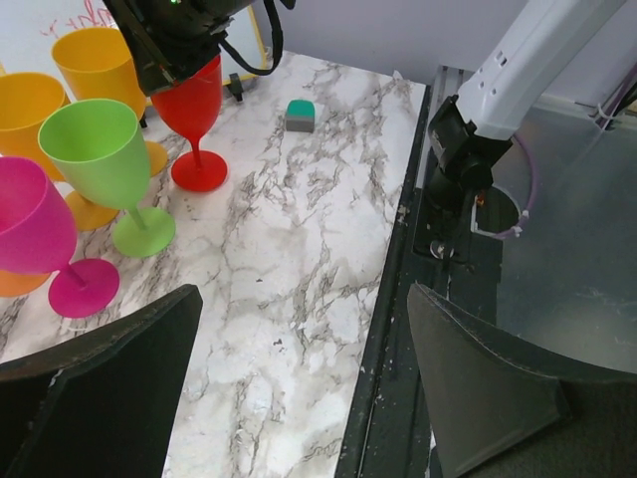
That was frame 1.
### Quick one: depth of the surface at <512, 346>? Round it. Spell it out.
Nine centimetres.

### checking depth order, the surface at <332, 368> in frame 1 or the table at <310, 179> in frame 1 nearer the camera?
The surface at <332, 368> in frame 1.

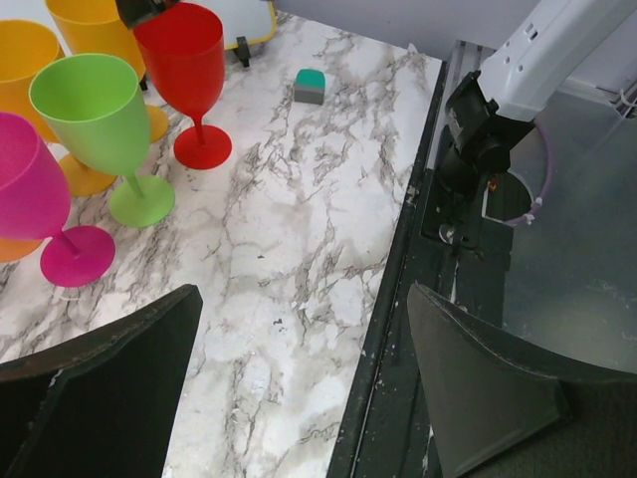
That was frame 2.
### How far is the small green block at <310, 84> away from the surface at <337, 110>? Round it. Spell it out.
Five centimetres.

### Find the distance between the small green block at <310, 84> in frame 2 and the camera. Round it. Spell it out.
Fifty-six centimetres.

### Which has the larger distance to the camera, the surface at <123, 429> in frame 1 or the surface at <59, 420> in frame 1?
The surface at <123, 429> in frame 1.

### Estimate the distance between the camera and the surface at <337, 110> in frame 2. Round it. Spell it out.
Fifty-seven centimetres.

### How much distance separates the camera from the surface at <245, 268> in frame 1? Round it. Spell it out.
Forty-seven centimetres.

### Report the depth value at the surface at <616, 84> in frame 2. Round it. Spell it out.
Sixty-five centimetres.

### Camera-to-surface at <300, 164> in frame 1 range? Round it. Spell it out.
Fifty-seven centimetres.

